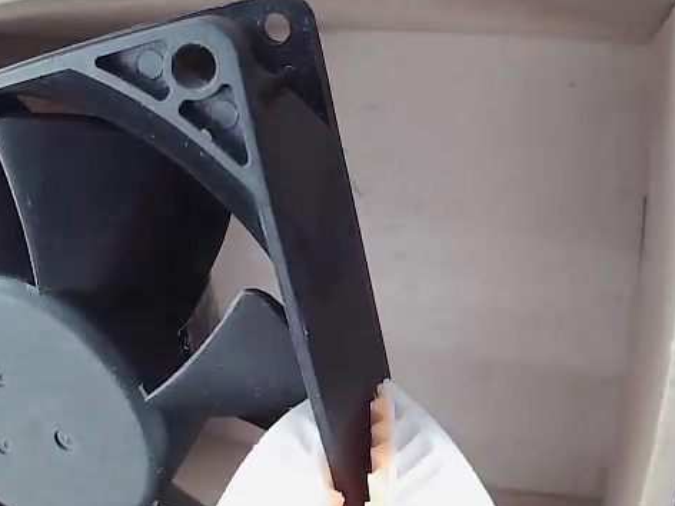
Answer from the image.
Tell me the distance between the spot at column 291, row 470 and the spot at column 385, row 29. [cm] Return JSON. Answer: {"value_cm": 11.9}
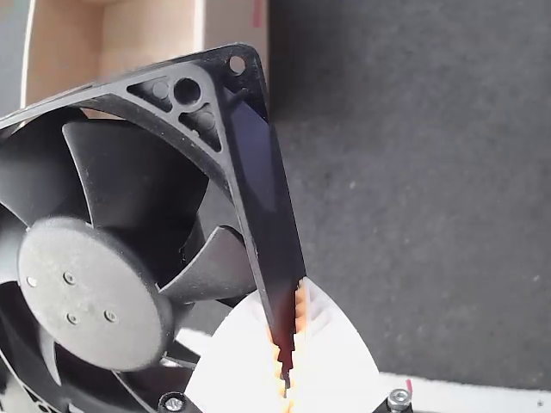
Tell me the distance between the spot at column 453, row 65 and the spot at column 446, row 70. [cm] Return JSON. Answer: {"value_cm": 0.6}
